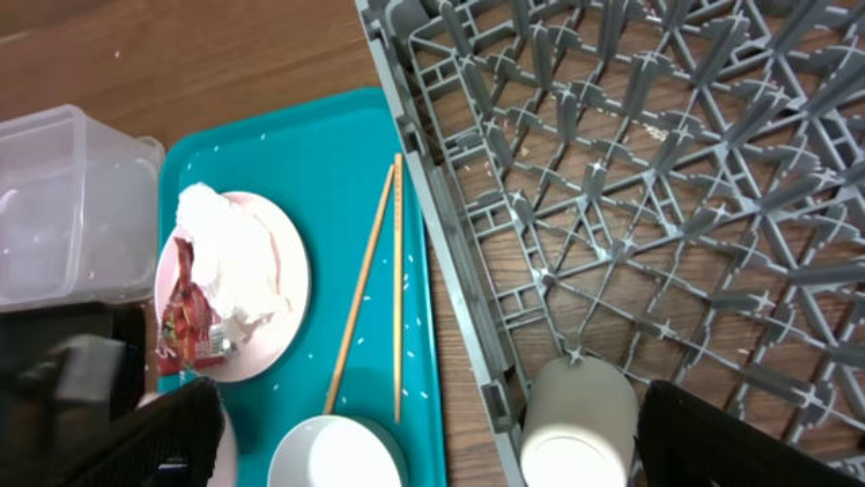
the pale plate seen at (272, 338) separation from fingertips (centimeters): 36.9
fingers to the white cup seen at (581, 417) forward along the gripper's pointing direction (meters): 0.112
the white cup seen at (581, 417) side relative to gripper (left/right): right
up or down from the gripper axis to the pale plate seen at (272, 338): down
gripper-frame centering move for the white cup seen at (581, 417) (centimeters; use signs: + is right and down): (8.6, 12.1)
